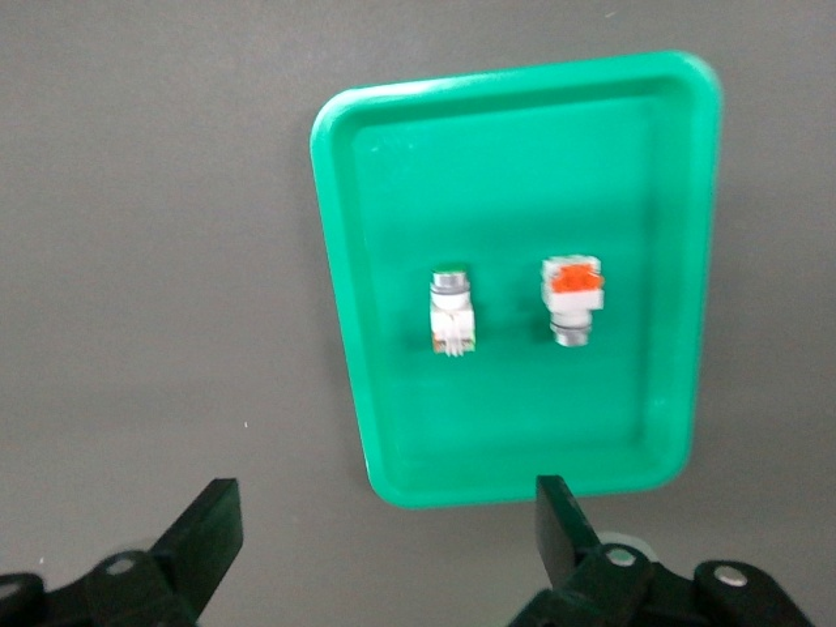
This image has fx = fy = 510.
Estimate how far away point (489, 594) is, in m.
0.507
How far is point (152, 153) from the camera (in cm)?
36.1
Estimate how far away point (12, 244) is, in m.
0.386
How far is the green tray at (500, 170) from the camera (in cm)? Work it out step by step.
Real size ≈ 26.4 cm
Opposite edges: (337, 306), (707, 264)
Size in the image = √((707 − 337)² + (306 − 264)²) = 372 px
Distance = focal length × real size ÷ size in the image = 510 × 26.4 ÷ 372 = 36.2 cm
